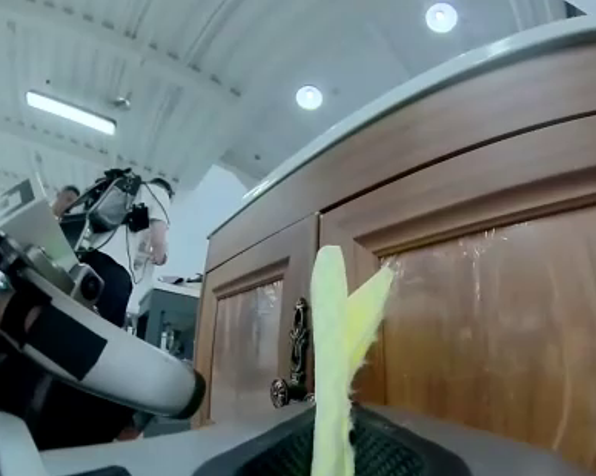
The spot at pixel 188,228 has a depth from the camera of 3.42 m.
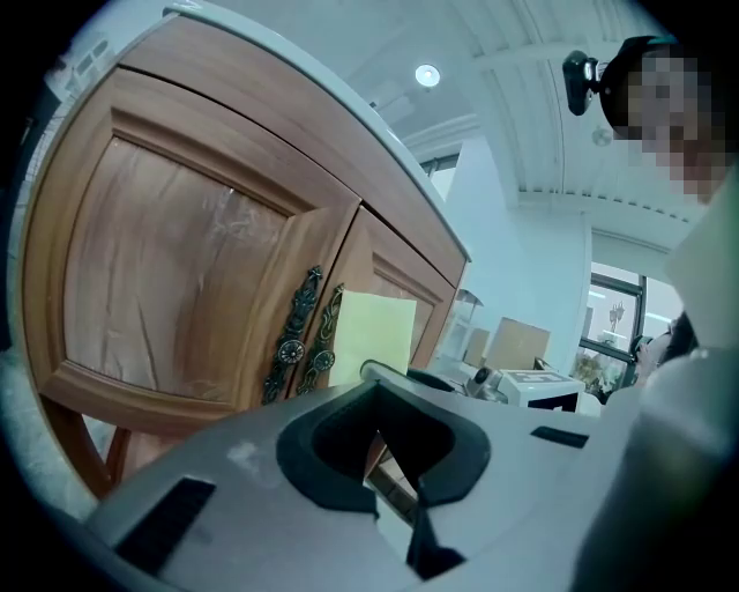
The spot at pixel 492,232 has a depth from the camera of 2.23 m.
